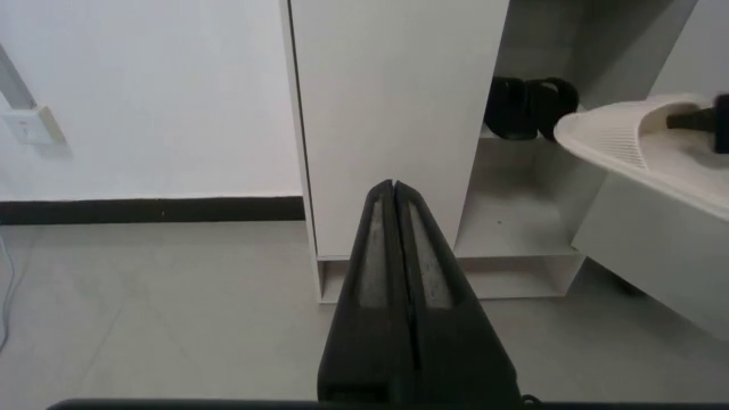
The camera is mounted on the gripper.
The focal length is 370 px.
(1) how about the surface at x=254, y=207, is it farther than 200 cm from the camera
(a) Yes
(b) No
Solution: (b) No
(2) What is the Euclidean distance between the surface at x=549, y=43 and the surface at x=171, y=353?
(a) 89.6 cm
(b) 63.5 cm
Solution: (a) 89.6 cm
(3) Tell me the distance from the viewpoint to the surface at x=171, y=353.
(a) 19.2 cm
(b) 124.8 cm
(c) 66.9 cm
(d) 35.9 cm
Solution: (c) 66.9 cm
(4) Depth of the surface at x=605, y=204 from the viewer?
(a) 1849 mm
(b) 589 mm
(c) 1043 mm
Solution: (b) 589 mm
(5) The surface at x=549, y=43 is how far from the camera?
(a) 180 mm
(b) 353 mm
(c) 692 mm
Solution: (c) 692 mm
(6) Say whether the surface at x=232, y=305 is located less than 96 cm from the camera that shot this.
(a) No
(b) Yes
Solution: (b) Yes
